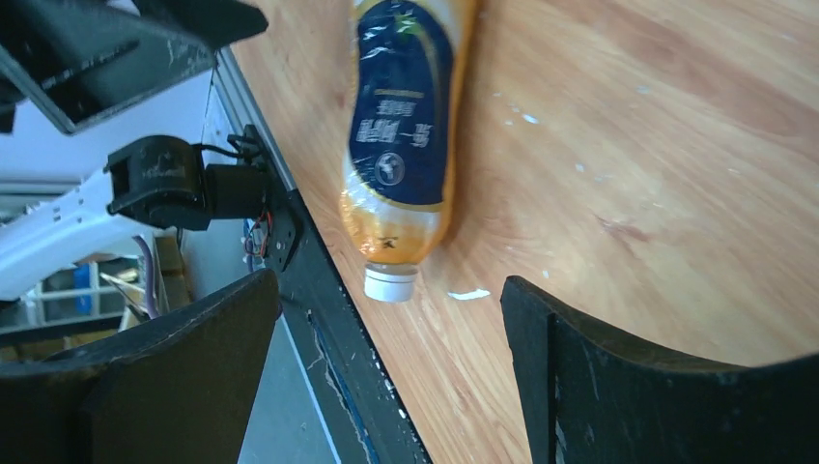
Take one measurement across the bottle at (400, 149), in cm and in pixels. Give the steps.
True span ≈ 5.8 cm
Opposite edges: (348, 146), (453, 152)
Apparent span = √((453 - 348)² + (152 - 146)²) = 105 px
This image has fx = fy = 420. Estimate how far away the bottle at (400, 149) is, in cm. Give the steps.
Distance = focal length × true span / apparent span = 420 × 5.8 / 105 = 23.2 cm
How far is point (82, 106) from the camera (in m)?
0.207
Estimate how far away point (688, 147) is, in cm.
15.8
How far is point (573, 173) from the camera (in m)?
0.195
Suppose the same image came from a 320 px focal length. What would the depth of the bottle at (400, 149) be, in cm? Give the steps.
Distance = focal length × true span / apparent span = 320 × 5.8 / 105 = 17.7 cm
